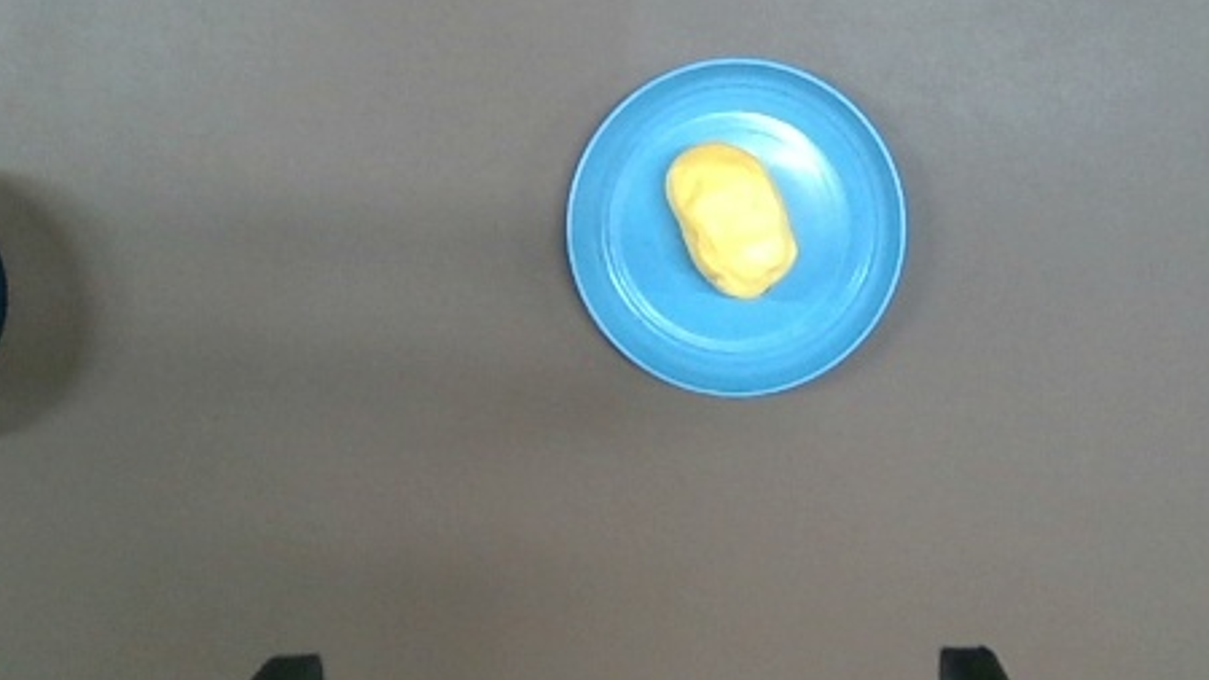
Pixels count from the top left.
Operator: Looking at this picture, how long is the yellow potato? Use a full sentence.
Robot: A ruler laid along the yellow potato would read about 8.9cm.
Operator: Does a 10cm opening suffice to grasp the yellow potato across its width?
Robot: yep
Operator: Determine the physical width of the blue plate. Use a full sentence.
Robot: The width of the blue plate is 19.6cm.
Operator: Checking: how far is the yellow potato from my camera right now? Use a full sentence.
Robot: The camera sees the yellow potato at a depth of 57.0cm.
